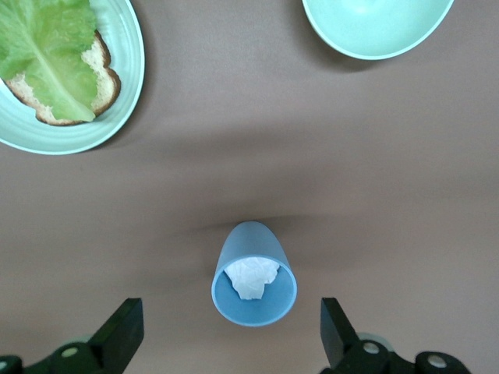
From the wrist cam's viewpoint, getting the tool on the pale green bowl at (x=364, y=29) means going up.
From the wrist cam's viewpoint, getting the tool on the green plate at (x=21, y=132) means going up.
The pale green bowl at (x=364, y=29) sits 293 millimetres from the camera.
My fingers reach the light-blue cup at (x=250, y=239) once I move 9 millimetres right, 0 millimetres up and 141 millimetres forward.
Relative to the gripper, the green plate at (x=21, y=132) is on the left.
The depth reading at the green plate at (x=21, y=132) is 309 millimetres.
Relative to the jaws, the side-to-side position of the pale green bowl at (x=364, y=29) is 120 millimetres right.
